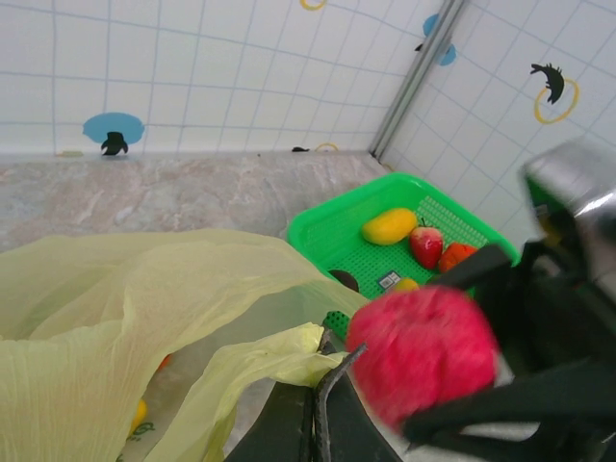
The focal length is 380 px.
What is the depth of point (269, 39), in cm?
64.0
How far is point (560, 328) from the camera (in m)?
0.168
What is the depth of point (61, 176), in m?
0.523
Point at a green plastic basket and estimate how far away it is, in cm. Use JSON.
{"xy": [325, 231], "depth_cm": 53.8}
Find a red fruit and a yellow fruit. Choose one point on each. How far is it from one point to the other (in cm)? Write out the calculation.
Red fruit: at (426, 238), depth ≈ 64.7 cm
Yellow fruit: at (386, 230), depth ≈ 62.5 cm
Offset across the image ≈ 7.5 cm
Depth offset = 64.7 − 62.5 = 2.2 cm
Total distance = √(offset across the image² + depth offset²) = √(7.5² + 2.2²) = 7.8 cm
